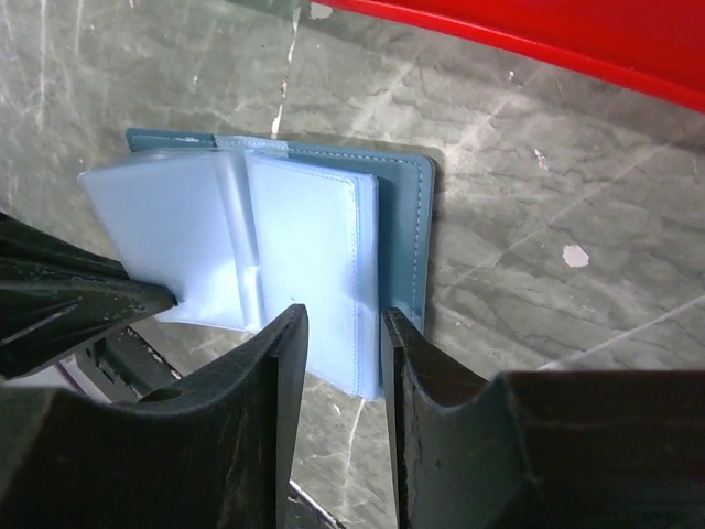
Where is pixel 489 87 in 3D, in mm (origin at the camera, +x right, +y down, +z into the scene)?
(36, -49, 122)

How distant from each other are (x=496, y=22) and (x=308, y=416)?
0.683 ft

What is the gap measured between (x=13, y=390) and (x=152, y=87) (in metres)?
0.21

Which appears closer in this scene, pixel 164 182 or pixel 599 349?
pixel 599 349

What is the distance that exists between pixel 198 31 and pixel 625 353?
0.19 metres

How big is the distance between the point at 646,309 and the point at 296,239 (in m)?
0.12

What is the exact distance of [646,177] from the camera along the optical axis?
0.358ft

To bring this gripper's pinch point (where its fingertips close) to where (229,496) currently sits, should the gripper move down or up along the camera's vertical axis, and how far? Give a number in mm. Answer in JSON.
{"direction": "down", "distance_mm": 21}

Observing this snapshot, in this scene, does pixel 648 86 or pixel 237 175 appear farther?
pixel 237 175

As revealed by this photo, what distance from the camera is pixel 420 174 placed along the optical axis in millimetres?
142

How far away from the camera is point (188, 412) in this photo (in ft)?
0.18

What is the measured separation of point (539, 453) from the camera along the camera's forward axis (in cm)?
3.3

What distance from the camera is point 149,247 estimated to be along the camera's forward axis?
19.6 cm

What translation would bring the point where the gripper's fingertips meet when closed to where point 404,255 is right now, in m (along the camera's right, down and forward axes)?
(0.019, -0.019, 0.007)

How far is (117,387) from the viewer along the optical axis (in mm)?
379

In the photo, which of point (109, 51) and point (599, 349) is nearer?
point (599, 349)

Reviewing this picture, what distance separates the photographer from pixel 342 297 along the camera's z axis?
0.17 metres

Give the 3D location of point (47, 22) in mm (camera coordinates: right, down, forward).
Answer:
(-169, -129, 232)

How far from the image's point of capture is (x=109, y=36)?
0.21 m

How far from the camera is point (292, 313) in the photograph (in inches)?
5.41

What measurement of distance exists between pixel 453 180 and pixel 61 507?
12.5 cm

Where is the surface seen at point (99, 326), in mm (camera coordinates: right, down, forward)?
(-127, 32, 208)

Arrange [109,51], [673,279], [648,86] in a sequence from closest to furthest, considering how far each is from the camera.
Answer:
[648,86] < [673,279] < [109,51]

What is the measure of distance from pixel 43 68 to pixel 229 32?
0.17m

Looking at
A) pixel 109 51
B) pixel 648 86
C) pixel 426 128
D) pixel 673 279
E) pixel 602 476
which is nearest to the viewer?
pixel 602 476

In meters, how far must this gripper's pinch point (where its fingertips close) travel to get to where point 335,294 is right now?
0.02

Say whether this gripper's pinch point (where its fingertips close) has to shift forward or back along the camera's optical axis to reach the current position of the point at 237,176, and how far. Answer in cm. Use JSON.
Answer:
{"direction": "forward", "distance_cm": 2.6}
